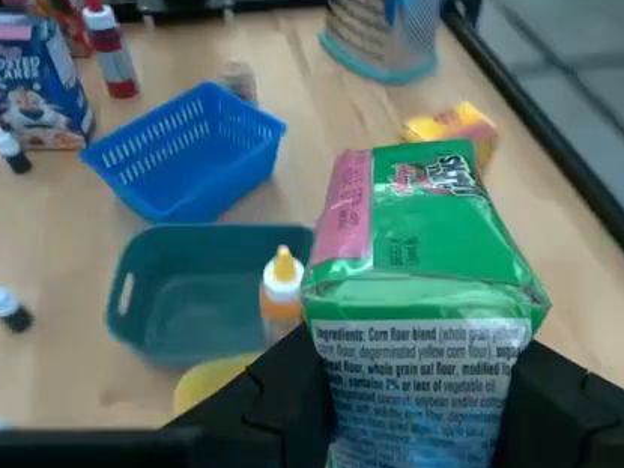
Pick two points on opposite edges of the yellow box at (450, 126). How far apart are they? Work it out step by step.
Actual span ≈ 6.2 cm
Endpoints: (425, 116), (496, 146)
Apparent span = √((496 - 425)² + (146 - 116)²) = 77 px
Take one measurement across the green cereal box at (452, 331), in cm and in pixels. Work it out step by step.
Actual span ≈ 3.8 cm
Endpoints: (315, 346), (540, 323)
Apparent span = √((540 - 315)² + (346 - 323)²) = 226 px
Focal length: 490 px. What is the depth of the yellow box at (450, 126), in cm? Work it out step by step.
Depth = focal length × actual span / apparent span = 490 × 6.2 / 77 = 39.5 cm
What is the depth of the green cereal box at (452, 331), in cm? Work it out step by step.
Depth = focal length × actual span / apparent span = 490 × 3.8 / 226 = 8.2 cm
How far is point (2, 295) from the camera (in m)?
0.35
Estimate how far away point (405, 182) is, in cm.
10.7
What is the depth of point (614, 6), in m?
2.69
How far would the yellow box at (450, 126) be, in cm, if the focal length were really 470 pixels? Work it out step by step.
Depth = focal length × actual span / apparent span = 470 × 6.2 / 77 = 37.8 cm
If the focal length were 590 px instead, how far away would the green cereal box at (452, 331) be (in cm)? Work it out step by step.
Depth = focal length × actual span / apparent span = 590 × 3.8 / 226 = 9.9 cm
